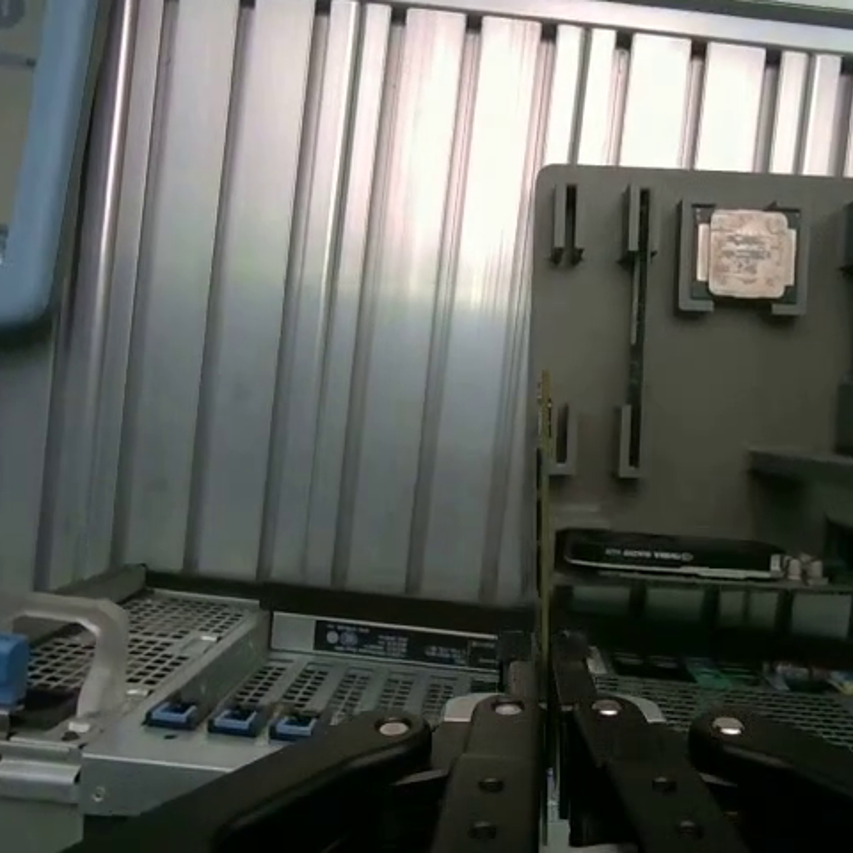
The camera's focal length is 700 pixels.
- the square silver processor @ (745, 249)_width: 4.9 cm.
